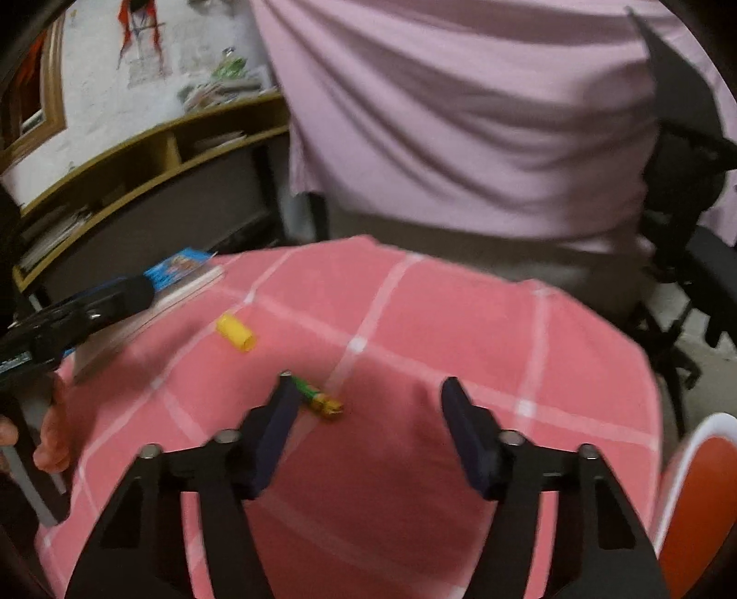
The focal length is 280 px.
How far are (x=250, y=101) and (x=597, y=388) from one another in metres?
0.977

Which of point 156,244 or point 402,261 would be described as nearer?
point 402,261

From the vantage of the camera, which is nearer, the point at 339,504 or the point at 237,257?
the point at 339,504

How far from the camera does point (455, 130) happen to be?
2.135ft

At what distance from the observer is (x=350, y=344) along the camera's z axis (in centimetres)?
16.8

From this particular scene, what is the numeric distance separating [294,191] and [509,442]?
104.8 centimetres

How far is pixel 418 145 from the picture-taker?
0.723 metres

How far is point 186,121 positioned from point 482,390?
0.840 metres

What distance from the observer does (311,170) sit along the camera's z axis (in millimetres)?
918

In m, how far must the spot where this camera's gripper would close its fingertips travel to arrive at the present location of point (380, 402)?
0.018

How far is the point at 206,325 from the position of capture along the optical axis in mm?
189

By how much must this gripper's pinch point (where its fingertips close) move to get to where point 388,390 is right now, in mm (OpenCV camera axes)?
(11, 7, 16)

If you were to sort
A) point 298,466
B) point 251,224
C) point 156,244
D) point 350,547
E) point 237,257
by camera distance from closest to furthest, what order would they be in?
point 350,547
point 298,466
point 237,257
point 156,244
point 251,224

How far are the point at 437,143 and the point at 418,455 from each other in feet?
2.660

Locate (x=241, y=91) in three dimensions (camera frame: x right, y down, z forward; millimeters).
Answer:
(-424, -736, 688)

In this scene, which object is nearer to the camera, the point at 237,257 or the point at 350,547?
the point at 350,547

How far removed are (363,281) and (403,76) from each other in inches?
29.61

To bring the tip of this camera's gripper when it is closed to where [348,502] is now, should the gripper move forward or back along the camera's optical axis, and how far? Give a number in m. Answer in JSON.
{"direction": "back", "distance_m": 0.029}

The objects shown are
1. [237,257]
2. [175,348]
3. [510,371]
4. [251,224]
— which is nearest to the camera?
[510,371]

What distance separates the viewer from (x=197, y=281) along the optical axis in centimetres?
24.4

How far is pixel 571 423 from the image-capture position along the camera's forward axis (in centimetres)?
11.1

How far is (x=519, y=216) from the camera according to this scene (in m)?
0.713

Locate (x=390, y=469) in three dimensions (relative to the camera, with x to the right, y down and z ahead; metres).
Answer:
(0.011, 0.072, 0.111)

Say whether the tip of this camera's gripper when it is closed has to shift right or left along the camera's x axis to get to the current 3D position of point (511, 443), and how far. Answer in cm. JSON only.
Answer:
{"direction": "right", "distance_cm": 4.2}

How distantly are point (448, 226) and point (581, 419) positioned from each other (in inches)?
31.41

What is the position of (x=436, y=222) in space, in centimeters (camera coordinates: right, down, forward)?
(22.2, -26.5, 84.0)

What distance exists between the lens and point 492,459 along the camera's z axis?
6.6 centimetres
